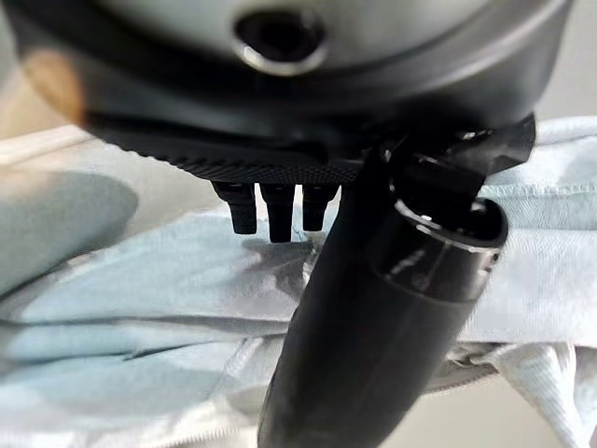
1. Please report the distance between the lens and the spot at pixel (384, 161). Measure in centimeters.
6.1 cm
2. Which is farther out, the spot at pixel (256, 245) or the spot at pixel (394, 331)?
The spot at pixel (256, 245)
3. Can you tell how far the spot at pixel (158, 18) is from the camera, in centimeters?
4.2 cm
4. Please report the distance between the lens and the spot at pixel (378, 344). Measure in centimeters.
7.1 cm
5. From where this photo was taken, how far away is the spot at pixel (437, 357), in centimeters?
7.5 cm
